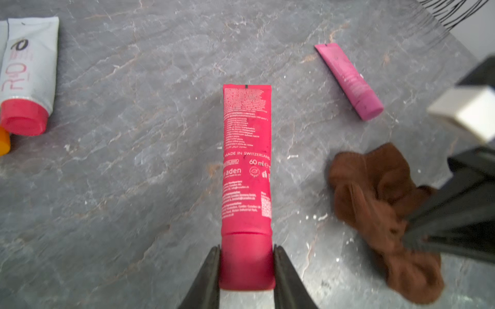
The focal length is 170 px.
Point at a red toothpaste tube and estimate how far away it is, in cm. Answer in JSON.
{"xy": [246, 256], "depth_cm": 8.0}
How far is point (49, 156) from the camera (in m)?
0.171
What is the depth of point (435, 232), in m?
0.148
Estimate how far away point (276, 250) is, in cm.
8.8
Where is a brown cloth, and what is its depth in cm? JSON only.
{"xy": [373, 187], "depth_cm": 21.3}
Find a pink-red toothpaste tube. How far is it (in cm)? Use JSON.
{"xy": [365, 101], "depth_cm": 24.6}
